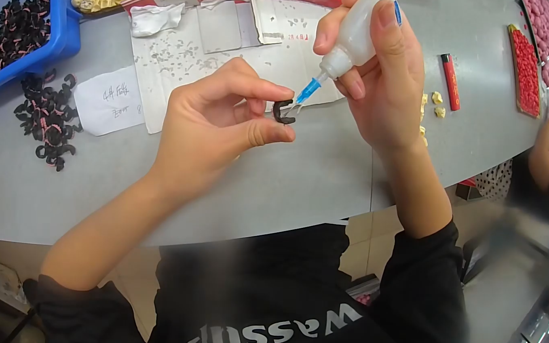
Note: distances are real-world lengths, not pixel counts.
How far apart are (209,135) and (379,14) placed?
12.9 cm

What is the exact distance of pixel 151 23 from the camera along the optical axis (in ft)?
0.597

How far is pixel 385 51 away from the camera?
0.393ft

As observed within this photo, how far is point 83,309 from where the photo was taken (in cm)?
18.1

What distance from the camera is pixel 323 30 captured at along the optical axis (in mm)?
123

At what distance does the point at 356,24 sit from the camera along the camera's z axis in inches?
4.64

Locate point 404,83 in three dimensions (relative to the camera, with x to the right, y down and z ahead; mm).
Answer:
(81, -50, 129)

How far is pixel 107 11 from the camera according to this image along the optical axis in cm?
16.8

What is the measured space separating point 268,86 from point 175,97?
66 mm

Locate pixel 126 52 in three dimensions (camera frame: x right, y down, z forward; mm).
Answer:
(-141, -118, 193)

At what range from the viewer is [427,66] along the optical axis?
0.881 feet

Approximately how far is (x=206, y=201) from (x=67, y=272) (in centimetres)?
17.1

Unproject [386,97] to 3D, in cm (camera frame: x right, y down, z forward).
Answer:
(7.2, -4.3, 14.0)

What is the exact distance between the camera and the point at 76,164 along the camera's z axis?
205mm

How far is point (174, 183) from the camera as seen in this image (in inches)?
6.51
